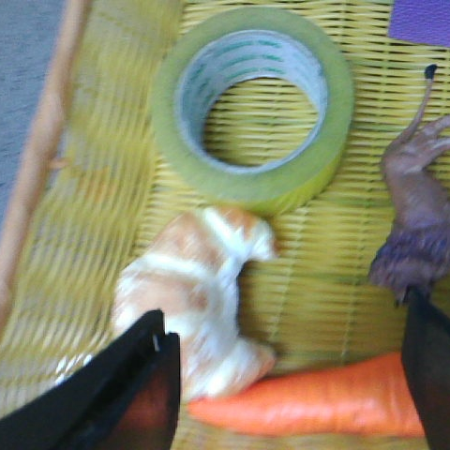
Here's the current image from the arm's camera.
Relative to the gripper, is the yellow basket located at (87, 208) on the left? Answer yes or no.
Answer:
yes
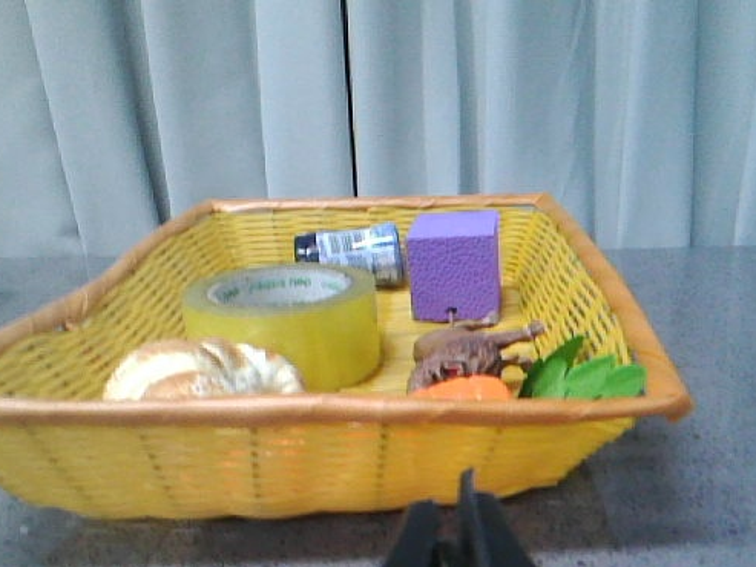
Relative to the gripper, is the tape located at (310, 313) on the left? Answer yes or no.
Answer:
yes
